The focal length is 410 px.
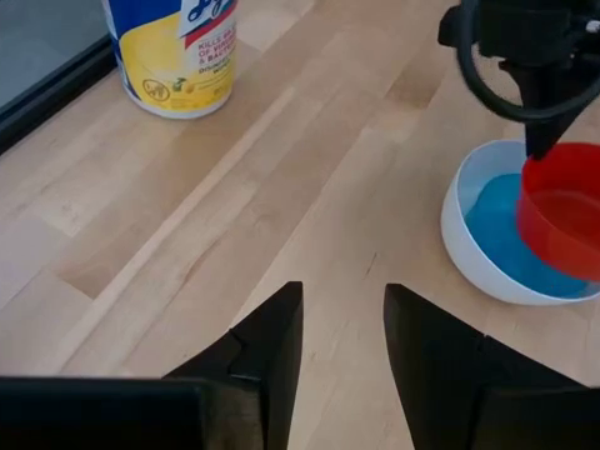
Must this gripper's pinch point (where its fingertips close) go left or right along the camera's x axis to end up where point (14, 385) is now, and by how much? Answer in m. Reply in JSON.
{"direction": "left", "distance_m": 0.036}

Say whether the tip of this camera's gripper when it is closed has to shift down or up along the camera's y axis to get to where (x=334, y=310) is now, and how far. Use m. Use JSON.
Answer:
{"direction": "down", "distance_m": 0.049}

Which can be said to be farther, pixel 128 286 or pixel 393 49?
pixel 393 49

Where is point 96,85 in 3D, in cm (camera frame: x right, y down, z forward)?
(-19.3, -13.3, 38.6)

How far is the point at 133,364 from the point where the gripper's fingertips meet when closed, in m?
0.228

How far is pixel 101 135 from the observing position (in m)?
0.362

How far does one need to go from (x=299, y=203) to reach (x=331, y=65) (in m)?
0.192

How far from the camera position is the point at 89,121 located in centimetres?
36.6

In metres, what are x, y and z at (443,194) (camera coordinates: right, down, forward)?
(0.145, -0.031, 0.408)

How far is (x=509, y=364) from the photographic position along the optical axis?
0.063 m

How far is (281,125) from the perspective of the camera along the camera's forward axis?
40.8 cm

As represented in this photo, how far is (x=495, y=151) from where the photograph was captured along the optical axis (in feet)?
1.226

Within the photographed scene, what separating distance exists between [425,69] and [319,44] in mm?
134

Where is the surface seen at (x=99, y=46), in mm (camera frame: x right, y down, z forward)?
(-197, -175, 399)

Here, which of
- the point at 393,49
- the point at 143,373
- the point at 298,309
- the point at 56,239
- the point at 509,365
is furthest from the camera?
the point at 393,49

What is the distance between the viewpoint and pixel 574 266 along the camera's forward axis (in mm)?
289

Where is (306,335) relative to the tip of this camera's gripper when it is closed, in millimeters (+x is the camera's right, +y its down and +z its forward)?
(-6, 66, 205)

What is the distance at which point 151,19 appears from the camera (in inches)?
11.67

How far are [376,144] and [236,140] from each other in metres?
0.144

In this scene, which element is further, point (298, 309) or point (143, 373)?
point (143, 373)

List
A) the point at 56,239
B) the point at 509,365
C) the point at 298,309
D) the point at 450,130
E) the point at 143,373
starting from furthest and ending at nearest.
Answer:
the point at 450,130, the point at 56,239, the point at 143,373, the point at 298,309, the point at 509,365

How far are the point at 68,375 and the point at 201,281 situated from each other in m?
0.108

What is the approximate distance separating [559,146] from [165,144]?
1.091 feet

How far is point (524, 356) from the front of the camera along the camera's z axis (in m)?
0.066

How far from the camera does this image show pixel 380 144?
422 millimetres

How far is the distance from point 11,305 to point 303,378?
21.3cm
